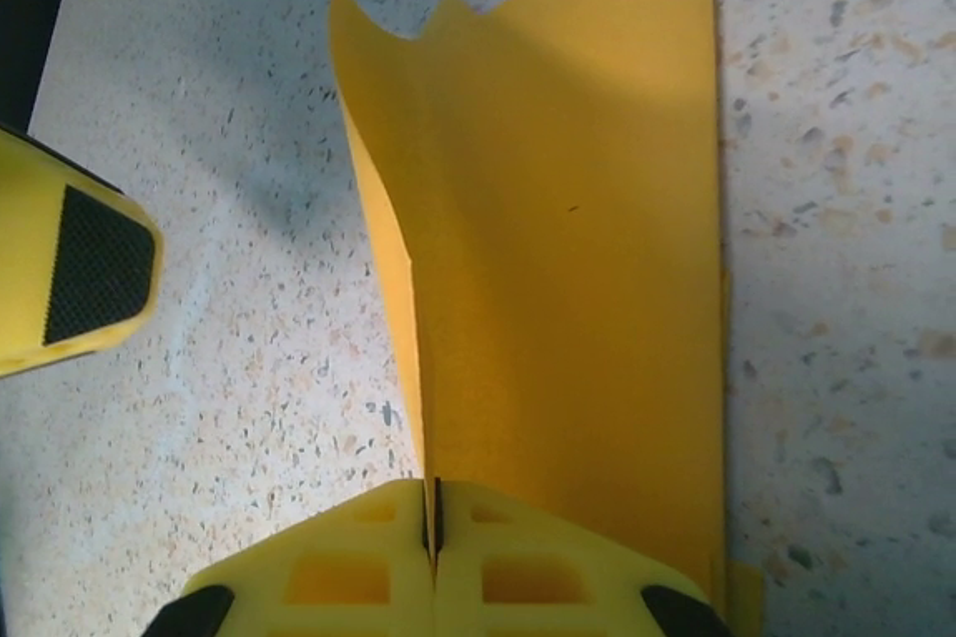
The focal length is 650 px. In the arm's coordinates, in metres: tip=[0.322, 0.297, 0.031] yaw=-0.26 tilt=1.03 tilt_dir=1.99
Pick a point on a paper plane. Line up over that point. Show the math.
Paper plane: at (574, 237)
Where the gripper would land: (531, 507)
Error right in the image ≈ 0.013 m
Error up in the image ≈ 0.044 m
Image right, in the arm's axes = (cos(yaw), sin(yaw)) = (cos(-0.26), sin(-0.26)) = (0.966, -0.257)
Image up, in the arm's axes = (-sin(yaw), cos(yaw)) = (0.257, 0.966)
Move = error right * image right + error up * image up = 0.013 * (0.966, -0.257) + 0.044 * (0.257, 0.966) = (0.024, 0.039) m
Goal = tip + move = (0.322, 0.297) + (0.024, 0.039) = (0.346, 0.336) m
Distance to move = sqrt(0.024^2 + 0.039^2) = 0.046 m
Lined up to begin with (within 0.02 m)? 0.046 >= 0.02, so no
